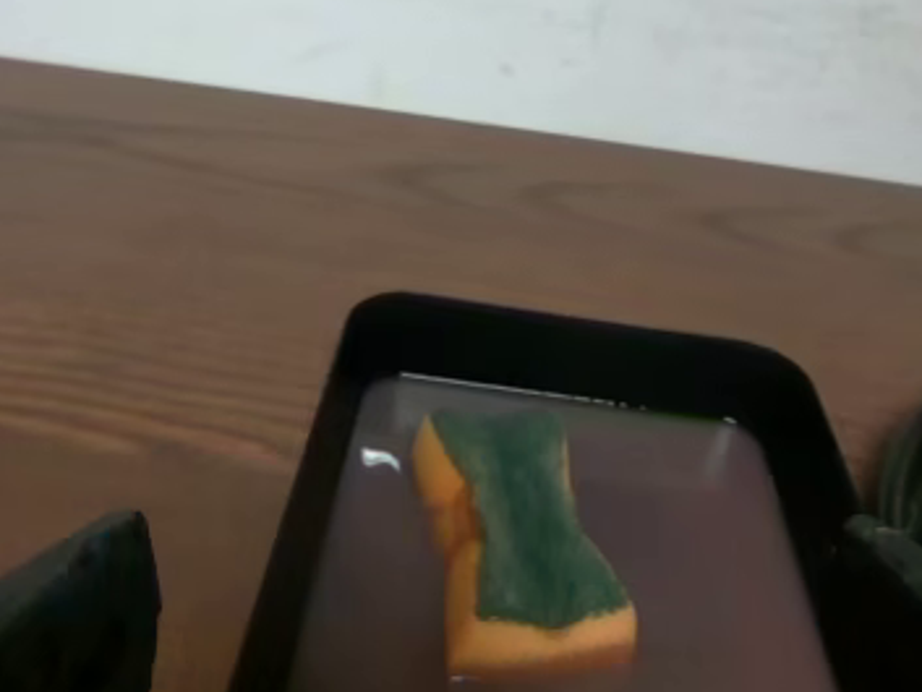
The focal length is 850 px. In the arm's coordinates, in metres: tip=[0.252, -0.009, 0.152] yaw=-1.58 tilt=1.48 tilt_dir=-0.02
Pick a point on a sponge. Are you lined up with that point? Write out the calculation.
Sponge: pixel (541, 612)
Spot straight below the gripper: below the image
Error right in the image ~ 0.035 m
Error up in the image ~ 0.092 m
Image right, in the arm's axes = (cos(yaw), sin(yaw)) = (cos(-1.58), sin(-1.58)) = (-0.009, -1.000)
Image up, in the arm's axes = (-sin(yaw), cos(yaw)) = (1.000, -0.009)
Move = error right * image right + error up * image up = 0.035 * (-0.009, -1.000) + 0.092 * (1.000, -0.009) = (0.092, -0.036) m
New position = tip + move = (0.252, -0.009) + (0.092, -0.036) = (0.344, -0.045) m
Distance to move = sqrt(0.092**2 + (-0.036)**2) = 0.099 m
Lined up (within 0.02 m)? 0.099 >= 0.02, so no
